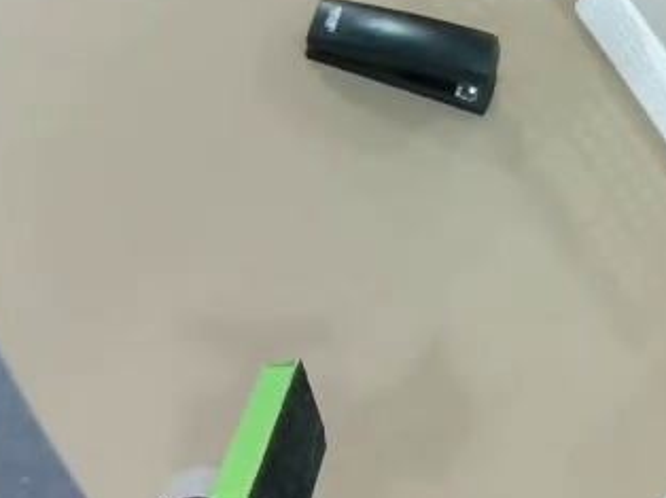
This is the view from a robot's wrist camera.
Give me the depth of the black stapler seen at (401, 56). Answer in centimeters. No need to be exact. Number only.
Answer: 44
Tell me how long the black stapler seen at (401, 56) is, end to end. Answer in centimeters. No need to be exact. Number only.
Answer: 11
